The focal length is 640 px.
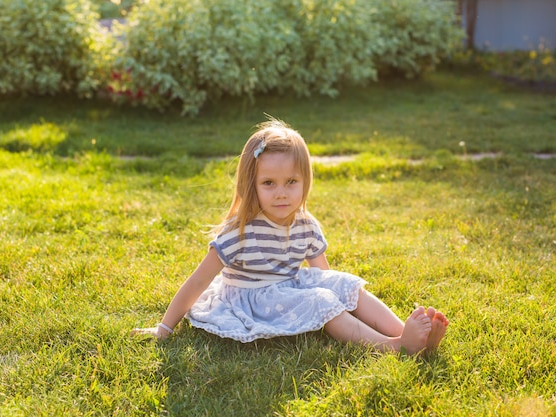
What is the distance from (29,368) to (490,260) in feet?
7.86

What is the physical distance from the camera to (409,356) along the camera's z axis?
2393 mm

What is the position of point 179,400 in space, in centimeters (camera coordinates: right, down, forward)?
(-34, 66, 222)

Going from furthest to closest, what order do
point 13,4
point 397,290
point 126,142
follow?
point 13,4 > point 126,142 > point 397,290

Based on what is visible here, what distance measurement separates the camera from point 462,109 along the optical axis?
8953 mm

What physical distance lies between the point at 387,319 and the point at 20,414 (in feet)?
4.71

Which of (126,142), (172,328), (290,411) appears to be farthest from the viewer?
(126,142)

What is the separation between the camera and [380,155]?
6134mm

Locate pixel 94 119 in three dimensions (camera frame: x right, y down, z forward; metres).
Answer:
(-2.20, -1.07, 7.71)

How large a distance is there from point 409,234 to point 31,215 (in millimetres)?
2462

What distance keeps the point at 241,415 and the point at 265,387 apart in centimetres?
17

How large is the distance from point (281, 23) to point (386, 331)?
663 cm

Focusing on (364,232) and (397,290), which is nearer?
(397,290)

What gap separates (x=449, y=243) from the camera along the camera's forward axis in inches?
151

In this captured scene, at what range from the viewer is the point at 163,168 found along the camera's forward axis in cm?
551

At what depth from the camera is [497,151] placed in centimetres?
636

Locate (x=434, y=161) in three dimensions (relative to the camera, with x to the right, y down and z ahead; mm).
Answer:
(1413, -424, 5804)

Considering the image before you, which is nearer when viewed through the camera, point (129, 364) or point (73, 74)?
point (129, 364)

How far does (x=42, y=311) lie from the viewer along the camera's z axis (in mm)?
2851

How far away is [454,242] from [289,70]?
562 cm

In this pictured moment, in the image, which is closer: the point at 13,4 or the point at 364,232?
the point at 364,232

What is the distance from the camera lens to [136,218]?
168 inches

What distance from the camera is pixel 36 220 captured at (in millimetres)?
4126
